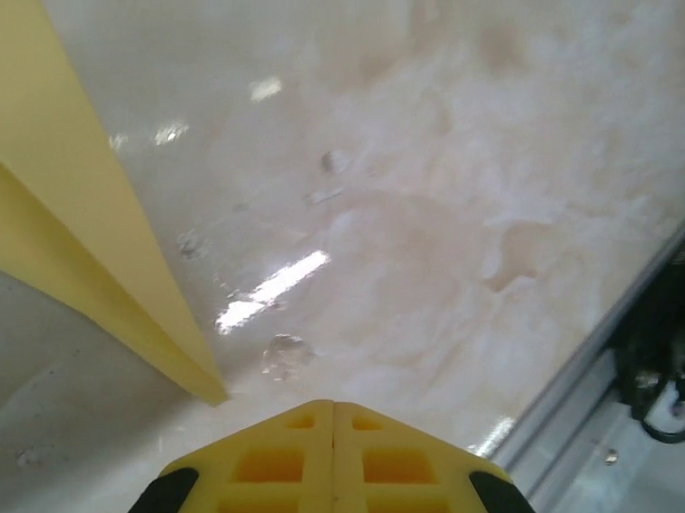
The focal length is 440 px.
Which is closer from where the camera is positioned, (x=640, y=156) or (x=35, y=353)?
(x=35, y=353)

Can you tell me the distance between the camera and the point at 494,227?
0.17m

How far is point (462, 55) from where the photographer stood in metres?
0.15

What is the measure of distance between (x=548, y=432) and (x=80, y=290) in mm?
222

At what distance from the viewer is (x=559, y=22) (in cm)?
18.2

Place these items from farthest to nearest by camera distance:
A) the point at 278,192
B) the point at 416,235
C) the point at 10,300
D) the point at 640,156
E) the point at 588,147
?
the point at 640,156 > the point at 588,147 > the point at 416,235 > the point at 278,192 > the point at 10,300

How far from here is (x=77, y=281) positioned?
0.09 meters

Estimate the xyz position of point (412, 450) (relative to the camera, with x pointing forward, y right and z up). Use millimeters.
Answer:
(70, 11, -31)

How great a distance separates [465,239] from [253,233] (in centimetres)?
8.5

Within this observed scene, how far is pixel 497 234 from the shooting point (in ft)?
0.57

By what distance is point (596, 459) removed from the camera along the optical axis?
0.846 ft

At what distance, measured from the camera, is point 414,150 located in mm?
144

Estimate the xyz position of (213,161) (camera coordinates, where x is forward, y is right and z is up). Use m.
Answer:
(0.106, -0.031, 0.023)

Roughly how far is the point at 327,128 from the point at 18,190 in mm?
75

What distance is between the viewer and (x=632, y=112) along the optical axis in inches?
8.97

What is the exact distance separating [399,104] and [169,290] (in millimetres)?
88

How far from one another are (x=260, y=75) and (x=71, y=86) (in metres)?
0.04

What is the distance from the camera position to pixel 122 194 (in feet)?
0.31

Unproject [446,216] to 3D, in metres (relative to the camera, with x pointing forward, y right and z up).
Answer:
(0.157, 0.037, 0.014)

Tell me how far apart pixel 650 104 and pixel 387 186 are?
0.19 m

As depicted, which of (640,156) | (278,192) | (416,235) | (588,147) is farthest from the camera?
(640,156)

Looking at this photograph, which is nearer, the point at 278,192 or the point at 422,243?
the point at 278,192

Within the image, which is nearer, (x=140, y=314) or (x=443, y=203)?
(x=140, y=314)
